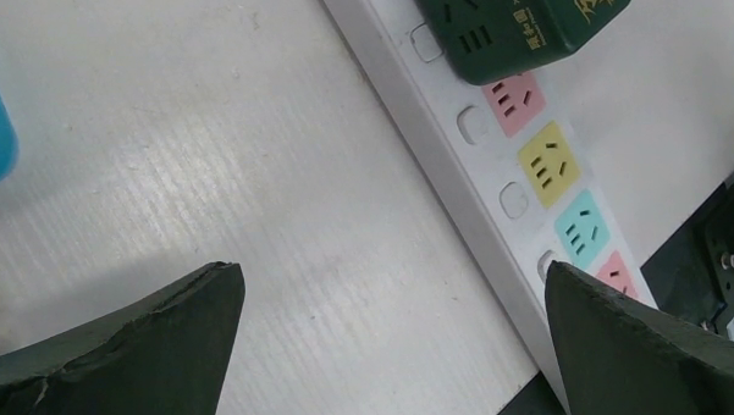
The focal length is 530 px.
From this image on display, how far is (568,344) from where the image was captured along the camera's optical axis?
0.126m

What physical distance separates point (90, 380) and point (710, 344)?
0.321ft

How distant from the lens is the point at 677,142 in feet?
1.291

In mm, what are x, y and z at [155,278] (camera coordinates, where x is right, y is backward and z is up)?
(-79, -206, -27)

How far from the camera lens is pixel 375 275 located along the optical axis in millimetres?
253

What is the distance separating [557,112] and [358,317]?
0.149 metres

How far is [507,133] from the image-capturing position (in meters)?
0.261

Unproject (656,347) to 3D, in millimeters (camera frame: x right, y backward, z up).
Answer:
(46, -83, -22)

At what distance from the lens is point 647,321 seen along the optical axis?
0.095 metres

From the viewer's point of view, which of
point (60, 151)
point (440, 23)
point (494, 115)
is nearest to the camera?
point (60, 151)

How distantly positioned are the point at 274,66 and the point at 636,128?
267 millimetres

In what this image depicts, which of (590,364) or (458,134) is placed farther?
(458,134)

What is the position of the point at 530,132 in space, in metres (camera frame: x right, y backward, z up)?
(0.083, -0.269, 0.038)

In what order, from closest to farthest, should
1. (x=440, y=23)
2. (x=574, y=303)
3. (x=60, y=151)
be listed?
(x=574, y=303)
(x=60, y=151)
(x=440, y=23)

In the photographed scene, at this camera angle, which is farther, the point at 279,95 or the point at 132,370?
the point at 279,95

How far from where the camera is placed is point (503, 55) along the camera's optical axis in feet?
0.704

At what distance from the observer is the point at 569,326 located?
0.409 ft

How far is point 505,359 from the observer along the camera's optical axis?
0.942 ft

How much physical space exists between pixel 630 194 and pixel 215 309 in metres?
0.317

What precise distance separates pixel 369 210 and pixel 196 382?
146mm

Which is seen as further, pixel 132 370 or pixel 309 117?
pixel 309 117

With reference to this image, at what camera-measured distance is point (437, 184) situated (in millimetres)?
264

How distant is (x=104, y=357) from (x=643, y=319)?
93 mm
